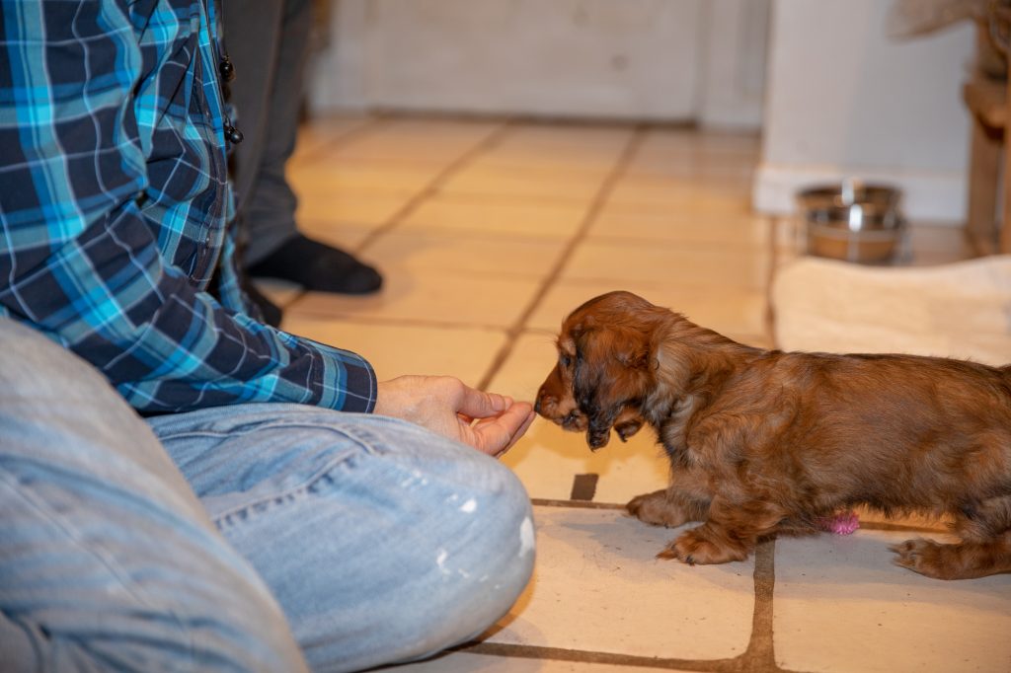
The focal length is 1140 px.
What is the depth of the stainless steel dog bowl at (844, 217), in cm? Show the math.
Endpoints: (801, 221), (906, 221)
True size ~ 32.0 cm
Size in the image = 906 - 801 = 105 px
Distance from the camera = focal length * true size / size in the image = 1140 * 32.0 / 105 = 347.4 cm
